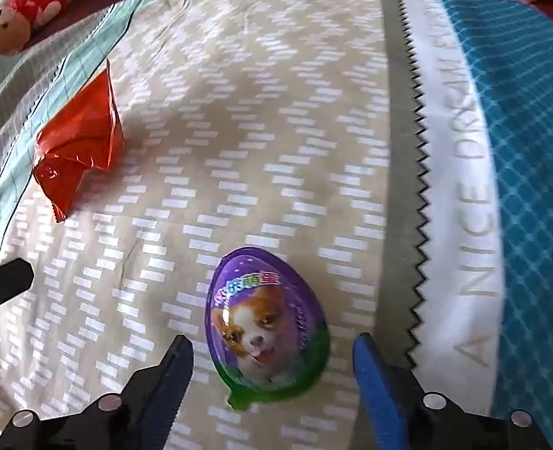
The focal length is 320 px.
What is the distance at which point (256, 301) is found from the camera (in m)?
0.12

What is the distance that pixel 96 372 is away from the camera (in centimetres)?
13.8

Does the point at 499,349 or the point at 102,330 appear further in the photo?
the point at 102,330

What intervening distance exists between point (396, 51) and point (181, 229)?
0.19 metres

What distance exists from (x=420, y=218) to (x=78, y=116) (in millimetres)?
205

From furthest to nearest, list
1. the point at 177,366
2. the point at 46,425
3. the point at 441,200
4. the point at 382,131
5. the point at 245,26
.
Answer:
1. the point at 245,26
2. the point at 382,131
3. the point at 441,200
4. the point at 177,366
5. the point at 46,425

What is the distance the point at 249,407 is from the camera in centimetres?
12.2

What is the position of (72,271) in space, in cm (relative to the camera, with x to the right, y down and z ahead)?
(-12.7, 2.5, 16.7)

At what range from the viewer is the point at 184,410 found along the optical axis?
0.408 ft

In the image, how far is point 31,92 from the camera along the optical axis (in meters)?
0.29

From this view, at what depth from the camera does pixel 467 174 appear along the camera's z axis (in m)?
0.15

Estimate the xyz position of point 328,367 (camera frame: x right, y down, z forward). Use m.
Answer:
(0.022, 0.060, 0.125)

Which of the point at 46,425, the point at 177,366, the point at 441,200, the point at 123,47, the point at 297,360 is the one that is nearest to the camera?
the point at 46,425

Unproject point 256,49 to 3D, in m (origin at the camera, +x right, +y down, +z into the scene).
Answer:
(-0.015, -0.137, 0.219)

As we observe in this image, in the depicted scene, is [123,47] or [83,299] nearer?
[83,299]

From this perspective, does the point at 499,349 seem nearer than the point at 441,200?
Yes

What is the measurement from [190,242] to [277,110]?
0.10 metres

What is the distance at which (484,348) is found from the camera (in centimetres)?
11.2

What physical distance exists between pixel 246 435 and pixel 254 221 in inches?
4.03

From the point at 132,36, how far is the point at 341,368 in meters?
0.37

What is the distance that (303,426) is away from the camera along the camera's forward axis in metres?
0.12

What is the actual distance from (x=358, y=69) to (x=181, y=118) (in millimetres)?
123

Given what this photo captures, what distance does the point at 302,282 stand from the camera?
13.9 cm
